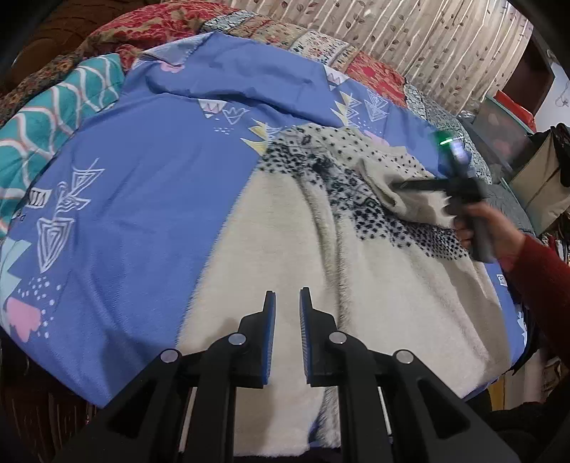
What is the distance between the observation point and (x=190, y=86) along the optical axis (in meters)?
0.401

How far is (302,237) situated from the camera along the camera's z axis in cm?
23.4

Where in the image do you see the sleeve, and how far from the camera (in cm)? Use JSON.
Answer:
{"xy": [402, 199], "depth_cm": 32.5}

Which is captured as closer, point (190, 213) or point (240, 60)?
point (190, 213)

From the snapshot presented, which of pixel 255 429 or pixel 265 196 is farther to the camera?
pixel 265 196

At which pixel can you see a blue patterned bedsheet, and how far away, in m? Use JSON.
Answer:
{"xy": [142, 199], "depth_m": 0.232}

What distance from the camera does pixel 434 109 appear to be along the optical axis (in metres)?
0.595

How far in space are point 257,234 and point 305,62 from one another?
555 mm

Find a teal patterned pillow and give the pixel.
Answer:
(42, 128)

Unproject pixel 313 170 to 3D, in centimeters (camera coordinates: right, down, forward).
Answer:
(3.8, -9.7, 28.3)

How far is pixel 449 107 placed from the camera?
1.010m

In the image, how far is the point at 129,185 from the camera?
0.236m

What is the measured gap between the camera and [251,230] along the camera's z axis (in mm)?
225

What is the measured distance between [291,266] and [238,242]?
5.8 cm

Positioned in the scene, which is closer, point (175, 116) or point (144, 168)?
point (144, 168)

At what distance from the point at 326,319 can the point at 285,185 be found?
0.207 meters

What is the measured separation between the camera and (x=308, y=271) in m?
0.216

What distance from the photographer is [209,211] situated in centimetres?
25.2

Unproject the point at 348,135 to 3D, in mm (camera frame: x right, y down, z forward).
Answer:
(138, -233, 427)

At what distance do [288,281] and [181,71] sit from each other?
59.0cm

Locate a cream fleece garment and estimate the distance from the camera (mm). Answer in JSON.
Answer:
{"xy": [285, 256], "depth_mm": 218}
